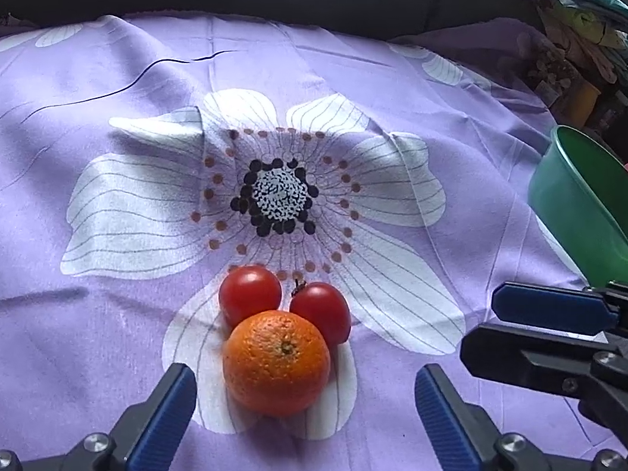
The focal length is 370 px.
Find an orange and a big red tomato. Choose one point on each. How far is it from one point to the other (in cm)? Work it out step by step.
Orange: at (275, 354), depth ≈ 12.8 cm
Big red tomato: at (249, 290), depth ≈ 15.6 cm
Difference in the image plane ≈ 2.6 cm
Depth difference = 15.6 - 12.8 = 2.8 cm
Straight-line distance = √(difference in the image plane² + depth difference²) = √(2.6² + 2.8²) = 3.8 cm
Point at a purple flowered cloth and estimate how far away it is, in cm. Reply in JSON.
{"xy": [40, 233], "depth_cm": 14.4}
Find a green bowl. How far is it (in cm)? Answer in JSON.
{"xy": [602, 217], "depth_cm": 19.2}
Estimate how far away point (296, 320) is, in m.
0.141
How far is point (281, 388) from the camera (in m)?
0.126
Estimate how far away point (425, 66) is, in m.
0.439
